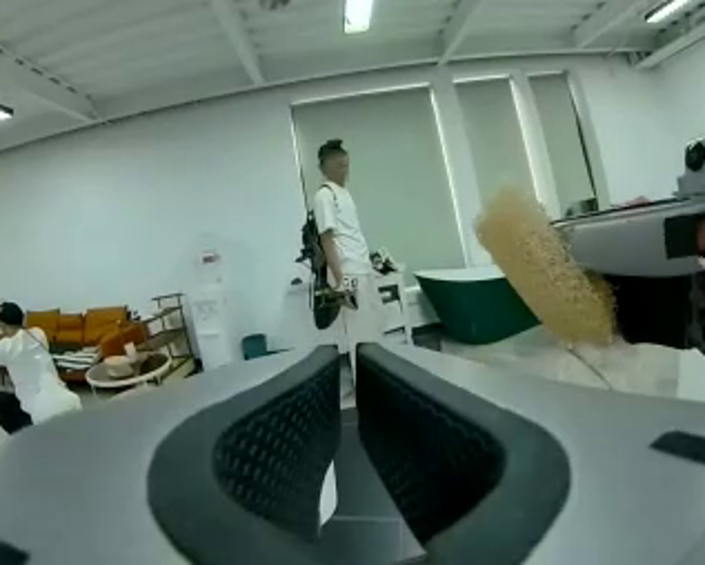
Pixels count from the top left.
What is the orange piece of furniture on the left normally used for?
It is a sofa, normally used for sitting on.
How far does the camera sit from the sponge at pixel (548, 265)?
The depth is 0.15 metres.
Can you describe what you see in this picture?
A person in a white top stands in a bright white room with a tan, porous block in the air near a table, while another person is at the left near an orange sofa and a round table, with dark gripper jaws in the foreground.
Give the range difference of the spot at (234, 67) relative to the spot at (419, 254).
Roughly -0.82 metres.
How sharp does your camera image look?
Rather soft and slightly blurry
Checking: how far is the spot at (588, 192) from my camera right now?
3.61 metres or so.
